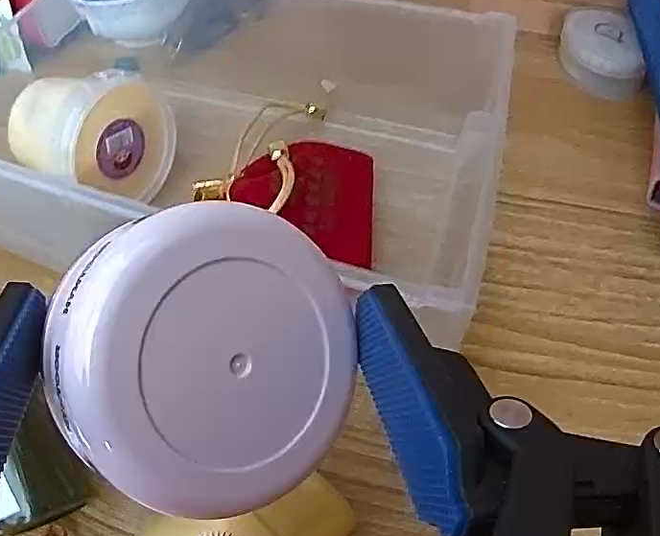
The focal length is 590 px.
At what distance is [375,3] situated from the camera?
26.5 centimetres

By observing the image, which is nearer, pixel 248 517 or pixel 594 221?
pixel 248 517

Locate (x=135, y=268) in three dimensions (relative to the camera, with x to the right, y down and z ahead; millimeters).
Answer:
(-31, 0, 93)

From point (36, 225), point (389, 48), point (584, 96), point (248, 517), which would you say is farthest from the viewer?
point (584, 96)

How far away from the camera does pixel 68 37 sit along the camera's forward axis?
0.32 metres

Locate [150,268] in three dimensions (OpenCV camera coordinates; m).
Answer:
(-0.029, 0.001, 0.095)

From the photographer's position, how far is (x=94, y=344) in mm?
89

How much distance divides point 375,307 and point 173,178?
211 mm

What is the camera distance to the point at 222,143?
31.1 cm

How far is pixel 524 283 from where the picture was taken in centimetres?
26.2

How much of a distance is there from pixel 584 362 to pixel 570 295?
34 millimetres

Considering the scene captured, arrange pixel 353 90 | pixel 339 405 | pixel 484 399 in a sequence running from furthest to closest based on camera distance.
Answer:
pixel 353 90 → pixel 339 405 → pixel 484 399

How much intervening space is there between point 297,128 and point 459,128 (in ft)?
0.29

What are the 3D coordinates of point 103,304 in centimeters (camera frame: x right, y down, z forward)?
(-3.6, 0.7, 9.0)

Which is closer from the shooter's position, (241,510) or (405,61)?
(241,510)

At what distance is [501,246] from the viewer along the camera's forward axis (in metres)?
0.28

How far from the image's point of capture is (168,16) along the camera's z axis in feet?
1.01

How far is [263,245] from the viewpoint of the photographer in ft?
0.35

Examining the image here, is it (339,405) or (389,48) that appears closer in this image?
(339,405)

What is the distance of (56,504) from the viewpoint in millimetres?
183

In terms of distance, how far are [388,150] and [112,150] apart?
14.3 cm

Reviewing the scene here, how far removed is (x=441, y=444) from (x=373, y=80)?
0.25 meters

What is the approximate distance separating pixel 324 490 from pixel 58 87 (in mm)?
200
